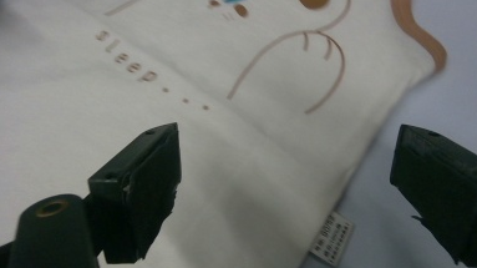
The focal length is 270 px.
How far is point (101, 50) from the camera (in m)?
0.18
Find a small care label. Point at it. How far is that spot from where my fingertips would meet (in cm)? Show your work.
Where the fingertips would meet: pixel (280, 140), depth: about 11.2 cm
Small care label: pixel (331, 241), depth: about 11.2 cm
Forward = object depth - fingertip depth = 11.2 - 11.2 = 0.0 cm
Right of the fingertips: about 2.1 cm
Down from the fingertips: about 4.2 cm
Total distance = sqrt(forward^2 + right^2 + down^2) = sqrt(0.0^2 + 2.1^2 + 4.2^2) = 4.7 cm
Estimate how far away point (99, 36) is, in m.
0.18
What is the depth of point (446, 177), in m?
0.07
